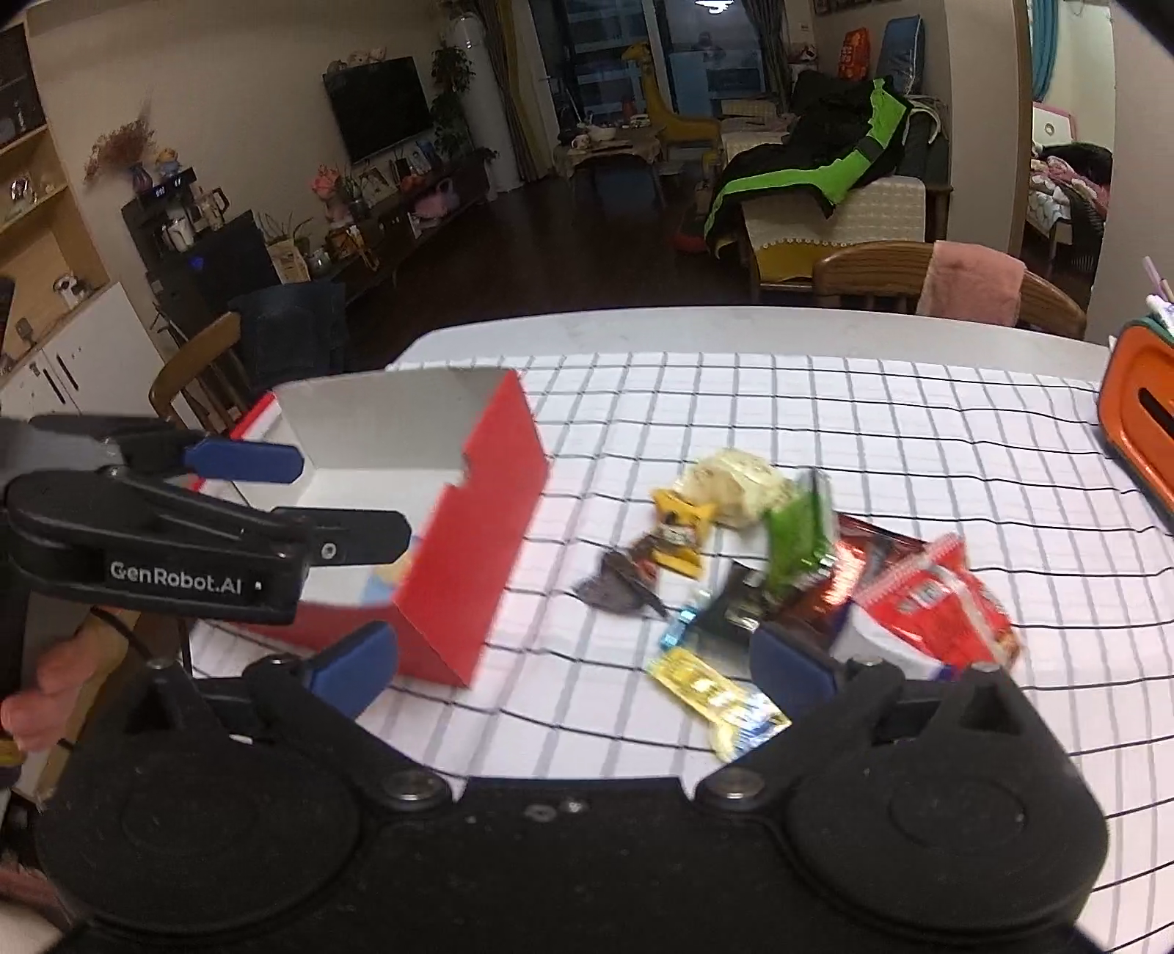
To place the red packet at x=939, y=602 at the yellow bar at x=704, y=687, the robot would have to move it horizontally to the left in the image.
To reach the pale bag at x=737, y=478, the red packet at x=939, y=602 would have to move horizontally in the image, toward the left.
Sliding the pale bag at x=737, y=478 over to the yellow bar at x=704, y=687 would move it in the image in this vertical direction: down.
